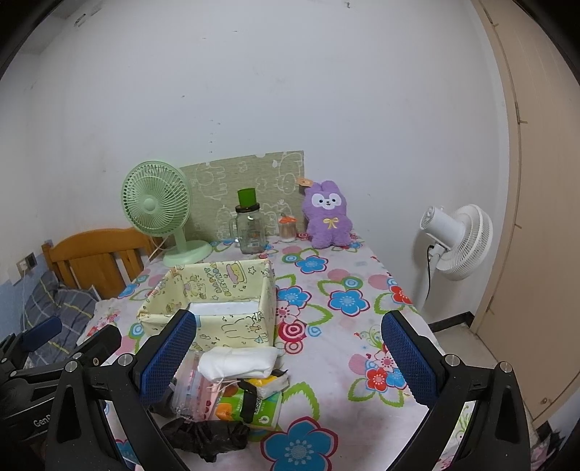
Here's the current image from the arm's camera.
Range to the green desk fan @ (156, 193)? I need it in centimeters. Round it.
49 cm

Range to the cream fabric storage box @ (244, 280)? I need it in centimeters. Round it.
41 cm

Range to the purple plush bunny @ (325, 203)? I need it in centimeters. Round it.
65 cm

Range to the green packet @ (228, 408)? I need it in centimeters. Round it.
21 cm

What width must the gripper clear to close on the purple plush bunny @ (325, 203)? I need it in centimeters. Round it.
12 cm

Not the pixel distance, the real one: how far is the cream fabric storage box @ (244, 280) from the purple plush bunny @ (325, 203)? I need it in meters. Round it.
0.37 m

